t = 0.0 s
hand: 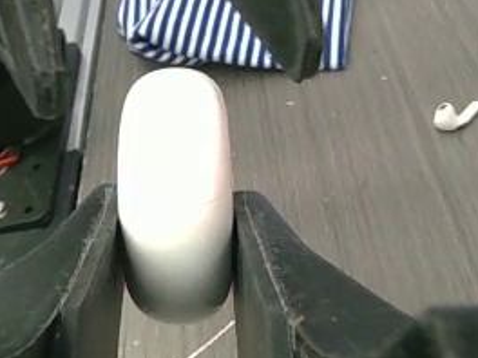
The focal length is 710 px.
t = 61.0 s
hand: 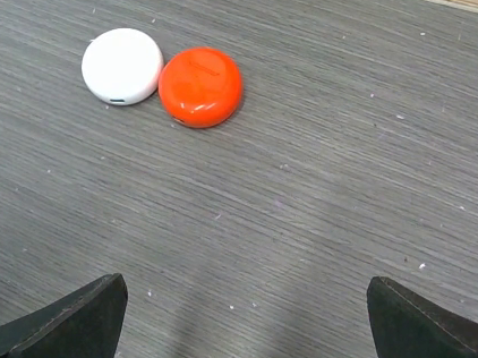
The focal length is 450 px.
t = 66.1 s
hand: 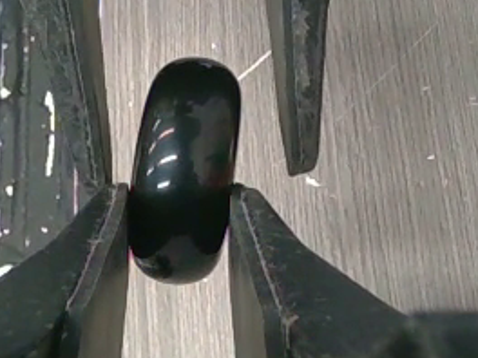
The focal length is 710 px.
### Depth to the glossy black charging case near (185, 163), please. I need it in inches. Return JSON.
{"result_in": 5.4}

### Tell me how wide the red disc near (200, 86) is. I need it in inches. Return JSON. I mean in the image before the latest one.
{"result_in": 1.9}

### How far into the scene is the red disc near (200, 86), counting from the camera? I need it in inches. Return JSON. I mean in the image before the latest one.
{"result_in": 10.0}

